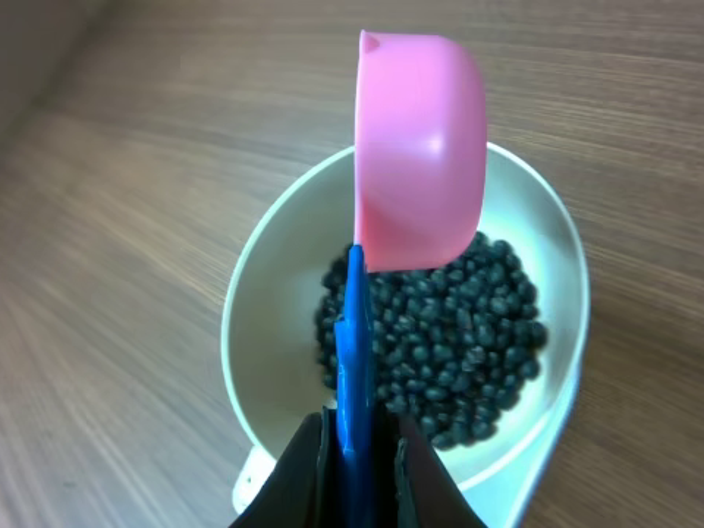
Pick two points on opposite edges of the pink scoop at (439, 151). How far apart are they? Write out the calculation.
Physical size ≈ 3.5 cm
Opposite edges: (355, 151), (486, 151)
Size in pixels = 486 − 355 = 131 px
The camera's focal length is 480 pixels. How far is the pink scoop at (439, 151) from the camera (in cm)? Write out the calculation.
Distance from the camera = focal length × physical size ÷ size in pixels = 480 × 3.5 ÷ 131 = 12.8 cm
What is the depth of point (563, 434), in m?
0.25
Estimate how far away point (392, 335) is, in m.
0.24
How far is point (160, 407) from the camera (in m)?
0.38
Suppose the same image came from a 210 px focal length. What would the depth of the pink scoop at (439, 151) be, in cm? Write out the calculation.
Distance from the camera = focal length × physical size ÷ size in pixels = 210 × 3.5 ÷ 131 = 5.6 cm
